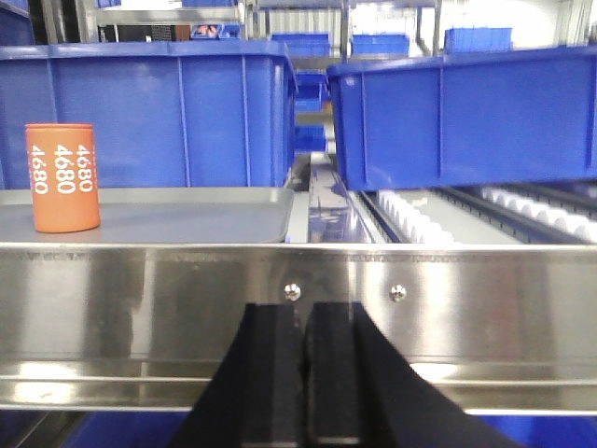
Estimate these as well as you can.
If I'm looking through this camera, how far away is the orange capacitor at (61, 149) in mm? Answer: roughly 339 mm
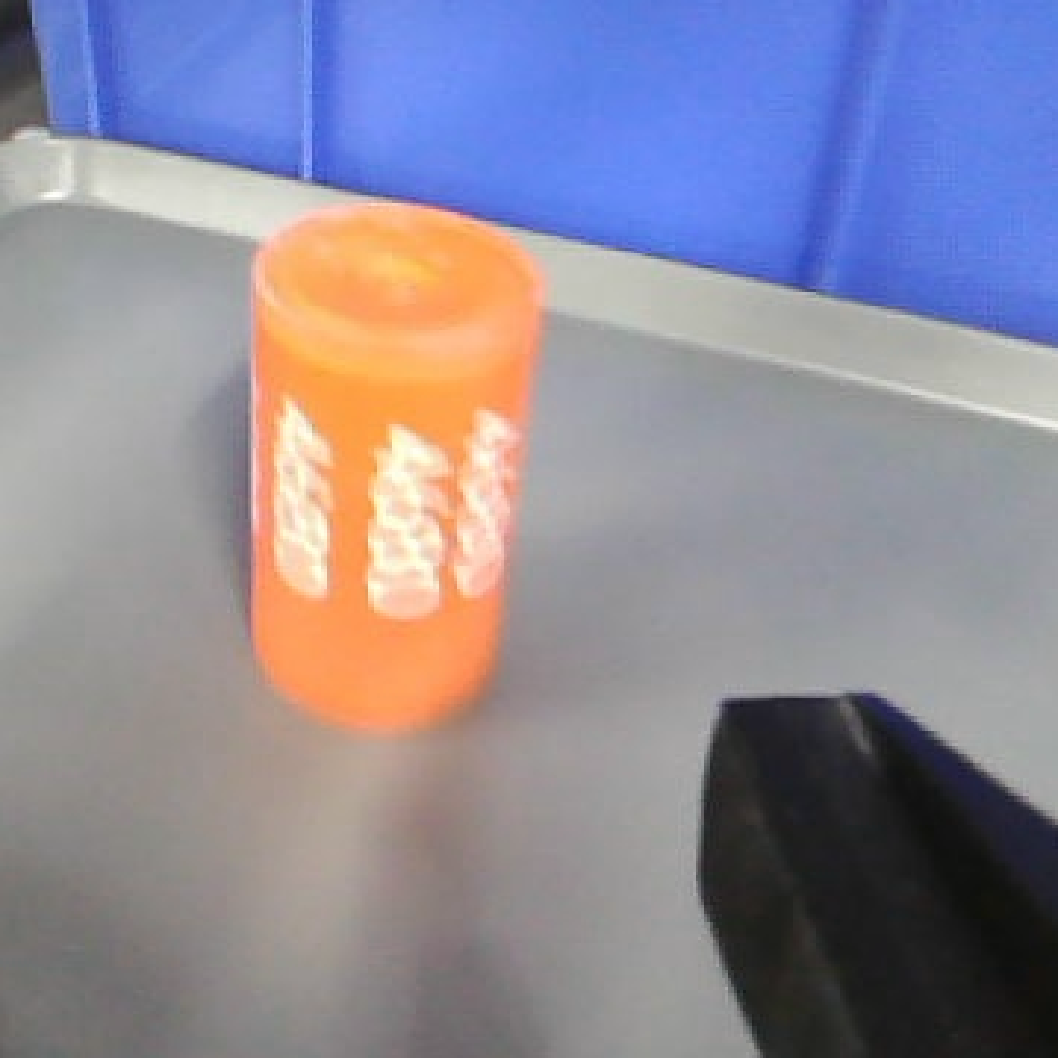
If I'm looking through this camera, how far away is the orange capacitor at (396, 313) in mm? Answer: roughly 221 mm
